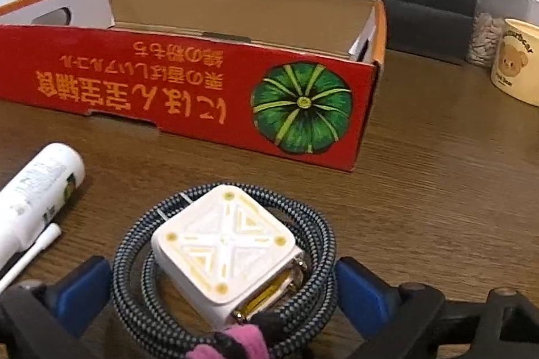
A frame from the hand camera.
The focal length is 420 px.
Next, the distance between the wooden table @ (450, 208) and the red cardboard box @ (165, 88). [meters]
~0.191m
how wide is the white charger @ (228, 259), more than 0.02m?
Yes.
